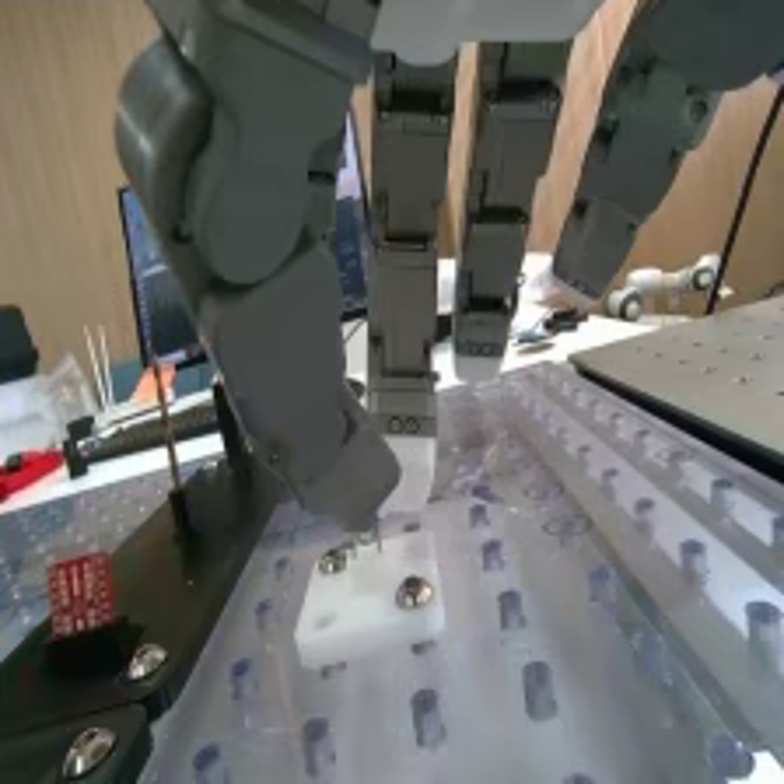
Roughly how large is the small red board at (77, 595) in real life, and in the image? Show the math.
Actual size ~ 1.9 cm
Edges: (49, 598), (109, 592)
Size in pixels = sqrt((109 - 49)**2 + (598 - 592)**2) = 60 px
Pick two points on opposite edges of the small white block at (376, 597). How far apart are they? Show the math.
Actual size ~ 3.8 cm
Edges: (300, 618), (439, 580)
Size in pixels = sqrt((439 - 300)**2 + (618 - 580)**2) = 144 px
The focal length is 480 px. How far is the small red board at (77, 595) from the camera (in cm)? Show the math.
Depth = focal length * actual size / size in pixels = 480 * 1.9 / 60 = 15.2 cm
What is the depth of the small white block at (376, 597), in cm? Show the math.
Depth = focal length * actual size / size in pixels = 480 * 3.8 / 144 = 12.7 cm
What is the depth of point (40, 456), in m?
0.845
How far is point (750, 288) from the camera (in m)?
2.619
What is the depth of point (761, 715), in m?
0.084
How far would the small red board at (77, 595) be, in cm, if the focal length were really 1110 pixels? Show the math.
Depth = focal length * actual size / size in pixels = 1110 * 1.9 / 60 = 35.1 cm
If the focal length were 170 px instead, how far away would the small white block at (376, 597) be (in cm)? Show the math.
Depth = focal length * actual size / size in pixels = 170 * 3.8 / 144 = 4.5 cm
